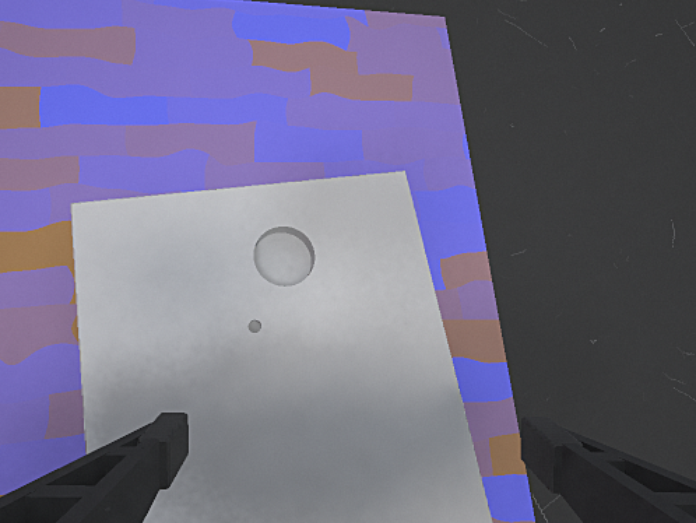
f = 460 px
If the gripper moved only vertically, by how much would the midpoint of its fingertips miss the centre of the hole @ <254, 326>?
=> 1.5 in
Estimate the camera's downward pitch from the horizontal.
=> 69 deg
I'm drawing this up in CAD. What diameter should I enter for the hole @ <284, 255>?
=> 0.8 in
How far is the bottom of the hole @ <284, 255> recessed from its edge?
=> 0.3 in
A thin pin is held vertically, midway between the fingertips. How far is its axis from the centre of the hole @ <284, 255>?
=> 2.1 in
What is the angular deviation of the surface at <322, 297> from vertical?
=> 90 deg
